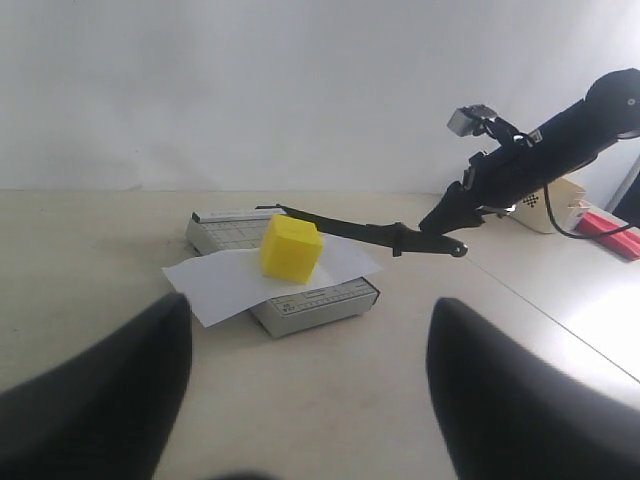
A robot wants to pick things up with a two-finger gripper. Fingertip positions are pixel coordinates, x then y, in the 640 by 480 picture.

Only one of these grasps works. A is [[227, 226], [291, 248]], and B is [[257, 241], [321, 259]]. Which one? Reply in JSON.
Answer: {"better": "B", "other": "finger_hits_object"}

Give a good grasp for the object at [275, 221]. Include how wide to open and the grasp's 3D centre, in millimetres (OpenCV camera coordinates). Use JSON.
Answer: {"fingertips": [[257, 238], [321, 258]], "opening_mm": 88, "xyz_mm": [-30, 39, 629]}

